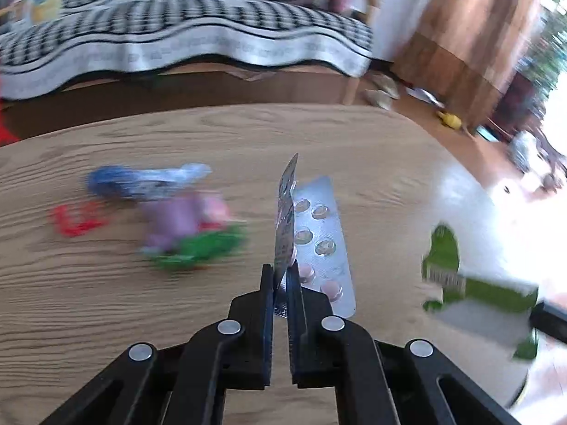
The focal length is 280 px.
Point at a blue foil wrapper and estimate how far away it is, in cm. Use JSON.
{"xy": [146, 183], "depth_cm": 25.9}
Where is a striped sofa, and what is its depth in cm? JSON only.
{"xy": [183, 22], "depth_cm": 73.4}
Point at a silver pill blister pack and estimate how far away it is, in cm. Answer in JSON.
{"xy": [323, 241], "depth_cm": 14.0}
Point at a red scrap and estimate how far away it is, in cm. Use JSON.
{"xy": [78, 227], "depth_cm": 23.7}
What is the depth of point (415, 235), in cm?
31.1
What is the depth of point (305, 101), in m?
1.402
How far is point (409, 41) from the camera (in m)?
1.823
